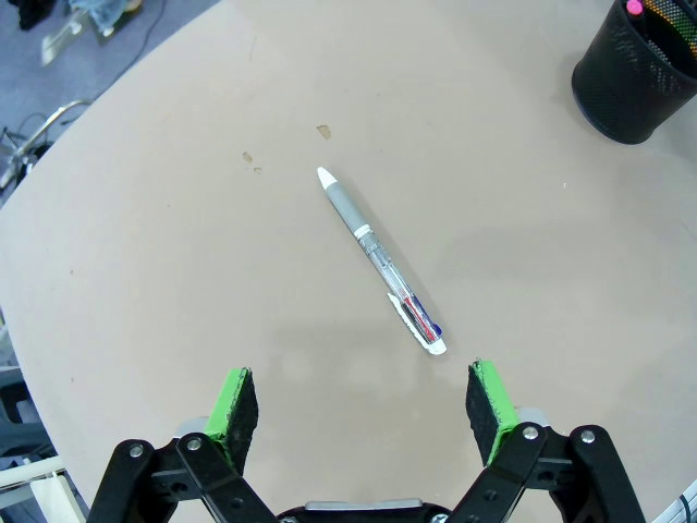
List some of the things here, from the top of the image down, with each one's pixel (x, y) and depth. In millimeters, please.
1. black mesh pen holder: [636, 72]; 162 mm
2. white and gray pen: [427, 332]; 231 mm

